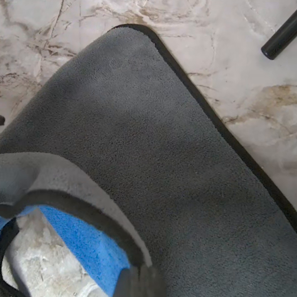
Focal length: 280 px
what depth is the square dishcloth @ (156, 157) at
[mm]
Roughly 261mm from the viewpoint.
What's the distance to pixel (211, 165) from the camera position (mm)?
Around 253mm.
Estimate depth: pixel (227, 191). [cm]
24.7cm or so.
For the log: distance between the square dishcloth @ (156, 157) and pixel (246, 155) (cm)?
Best guess: 8.0cm.
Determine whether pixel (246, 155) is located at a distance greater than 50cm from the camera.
nope
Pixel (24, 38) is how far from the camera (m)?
That's 0.313m.
